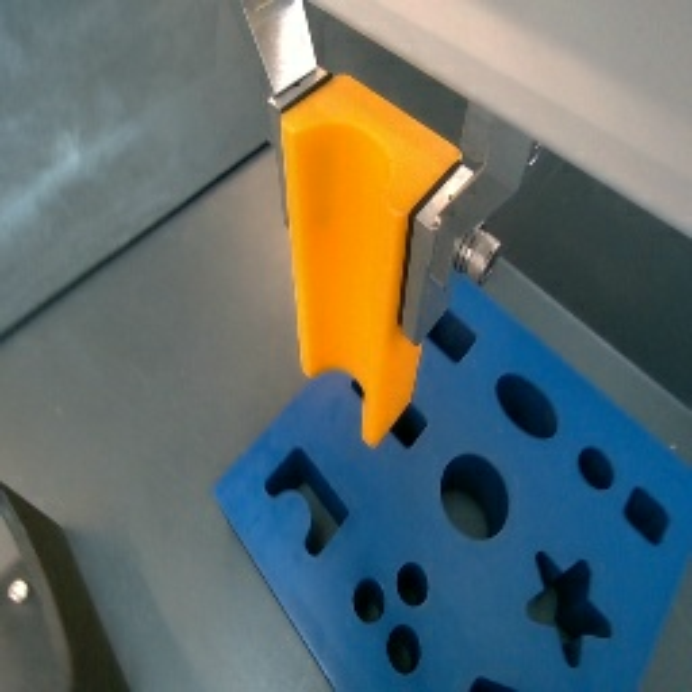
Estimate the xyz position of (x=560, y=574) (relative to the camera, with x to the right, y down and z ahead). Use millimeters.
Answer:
(131, 101, 247)

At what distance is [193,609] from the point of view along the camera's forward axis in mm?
286

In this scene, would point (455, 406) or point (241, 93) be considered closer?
point (455, 406)

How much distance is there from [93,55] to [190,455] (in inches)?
12.97

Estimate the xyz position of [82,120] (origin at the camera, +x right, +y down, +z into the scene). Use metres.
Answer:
(-0.258, -0.171, 0.421)

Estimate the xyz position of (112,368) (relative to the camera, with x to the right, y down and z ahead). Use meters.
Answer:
(-0.202, 0.016, 0.374)

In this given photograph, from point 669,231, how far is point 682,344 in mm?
72

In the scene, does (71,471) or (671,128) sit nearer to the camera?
(671,128)

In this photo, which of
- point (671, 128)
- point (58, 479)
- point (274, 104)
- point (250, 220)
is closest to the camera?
point (671, 128)

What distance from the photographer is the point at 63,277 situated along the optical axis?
41.1 centimetres

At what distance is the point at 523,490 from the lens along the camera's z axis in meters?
0.266

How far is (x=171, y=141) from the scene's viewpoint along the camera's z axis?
0.459 metres

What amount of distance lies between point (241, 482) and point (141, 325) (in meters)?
0.189

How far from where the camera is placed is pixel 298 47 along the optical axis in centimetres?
12.7

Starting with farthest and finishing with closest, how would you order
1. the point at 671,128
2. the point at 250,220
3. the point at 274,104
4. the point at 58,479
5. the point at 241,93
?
the point at 241,93 → the point at 250,220 → the point at 58,479 → the point at 274,104 → the point at 671,128

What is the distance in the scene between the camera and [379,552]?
0.828 ft

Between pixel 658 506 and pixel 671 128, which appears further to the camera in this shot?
pixel 658 506

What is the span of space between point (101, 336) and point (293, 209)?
326 mm

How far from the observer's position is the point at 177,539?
1.011 ft

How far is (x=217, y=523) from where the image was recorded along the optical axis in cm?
31.2

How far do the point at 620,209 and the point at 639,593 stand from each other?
208 millimetres

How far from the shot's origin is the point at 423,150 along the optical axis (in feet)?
0.384

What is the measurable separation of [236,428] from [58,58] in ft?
1.095
